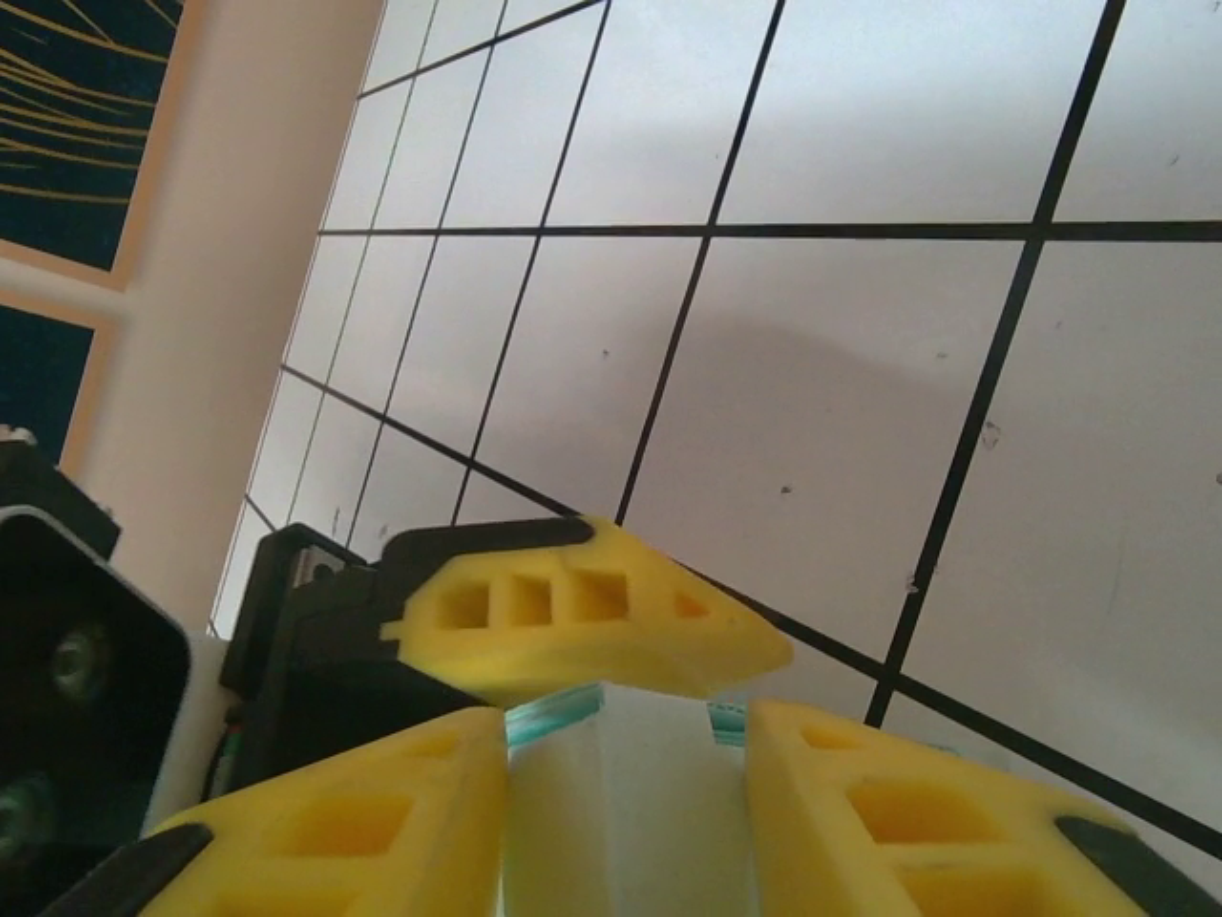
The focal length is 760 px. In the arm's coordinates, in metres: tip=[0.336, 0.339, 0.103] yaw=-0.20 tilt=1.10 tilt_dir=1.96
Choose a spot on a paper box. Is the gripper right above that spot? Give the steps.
Paper box: at (631, 841)
Spot straight below the gripper: (627, 745)
Error right in the image ≈ 0.010 m
Error up in the image ≈ -0.009 m
Image right, in the arm's axes = (cos(yaw), sin(yaw)) = (cos(-0.20), sin(-0.20)) = (0.980, -0.199)
Image up, in the arm's axes = (-sin(yaw), cos(yaw)) = (0.199, 0.980)
Move = error right × image right + error up × image up = 0.010 × (0.980, -0.199) + (-0.009) × (0.199, 0.980) = (0.008, -0.011) m
Goal = tip + move = (0.336, 0.339) + (0.008, -0.011) = (0.344, 0.328) m
Distance to move = √(0.008² + (-0.011)²) = 0.014 m
Lined up (within 0.02 m)? 0.014 < 0.02, so yes
